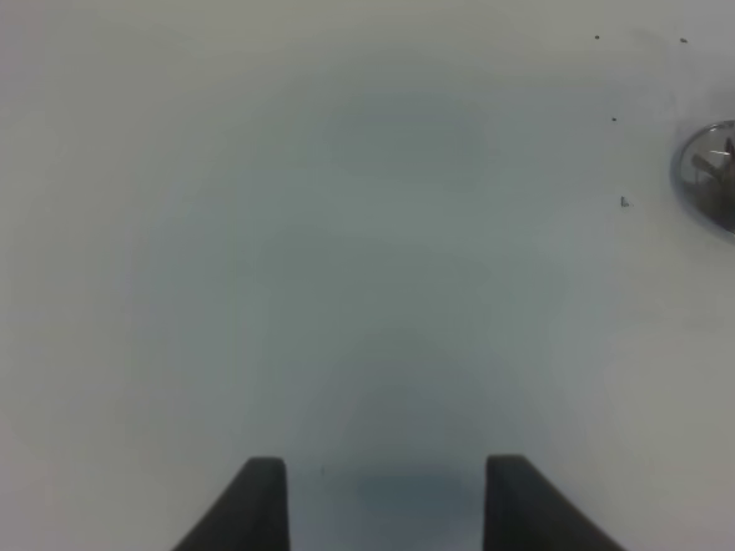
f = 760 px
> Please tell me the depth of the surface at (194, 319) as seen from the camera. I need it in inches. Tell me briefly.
The range from the camera to the surface at (194, 319) is 17.4 inches.
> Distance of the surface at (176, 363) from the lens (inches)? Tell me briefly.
Relative to the camera, the surface at (176, 363) sits at a depth of 16.8 inches.
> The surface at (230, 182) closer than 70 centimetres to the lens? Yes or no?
yes
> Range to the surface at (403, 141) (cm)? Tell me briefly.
Along the camera's viewing axis, the surface at (403, 141) is 51.2 centimetres out.
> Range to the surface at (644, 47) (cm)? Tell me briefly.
The estimated depth of the surface at (644, 47) from the camera is 55.5 centimetres.
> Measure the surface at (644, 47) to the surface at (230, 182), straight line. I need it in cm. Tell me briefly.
From the surface at (644, 47) to the surface at (230, 182) it is 31.3 centimetres.
